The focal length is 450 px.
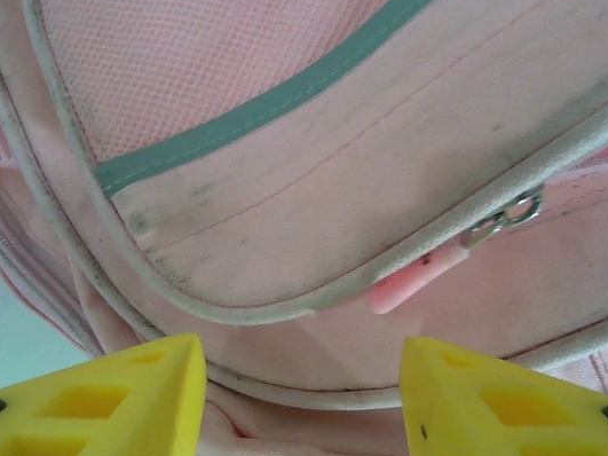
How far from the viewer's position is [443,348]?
0.084 m

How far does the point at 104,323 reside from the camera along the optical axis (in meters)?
0.129

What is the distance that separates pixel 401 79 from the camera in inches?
4.20

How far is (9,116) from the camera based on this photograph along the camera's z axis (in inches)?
5.05

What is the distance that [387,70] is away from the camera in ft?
0.351

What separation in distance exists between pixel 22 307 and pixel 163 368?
14.9 cm

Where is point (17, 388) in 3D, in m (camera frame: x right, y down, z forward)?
(-0.044, 0.025, 0.069)

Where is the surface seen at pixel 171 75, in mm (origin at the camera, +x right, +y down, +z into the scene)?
(-33, -38, 111)

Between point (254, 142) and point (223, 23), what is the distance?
0.103 feet

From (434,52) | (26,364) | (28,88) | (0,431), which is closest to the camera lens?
(0,431)

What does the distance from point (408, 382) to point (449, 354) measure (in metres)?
0.014

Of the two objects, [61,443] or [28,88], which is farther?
[28,88]

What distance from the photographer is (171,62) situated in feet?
0.364

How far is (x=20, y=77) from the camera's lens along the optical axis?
0.421ft

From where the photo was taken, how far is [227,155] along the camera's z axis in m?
0.110

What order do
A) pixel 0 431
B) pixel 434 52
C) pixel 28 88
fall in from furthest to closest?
1. pixel 28 88
2. pixel 434 52
3. pixel 0 431

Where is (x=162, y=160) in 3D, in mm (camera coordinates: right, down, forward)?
(-37, -17, 115)

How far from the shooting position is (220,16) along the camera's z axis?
0.363 feet

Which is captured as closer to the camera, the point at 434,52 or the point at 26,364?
the point at 434,52

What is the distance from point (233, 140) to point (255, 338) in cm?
5.3

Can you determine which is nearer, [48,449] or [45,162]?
[48,449]

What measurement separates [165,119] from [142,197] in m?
0.021

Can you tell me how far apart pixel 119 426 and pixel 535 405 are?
0.062 metres
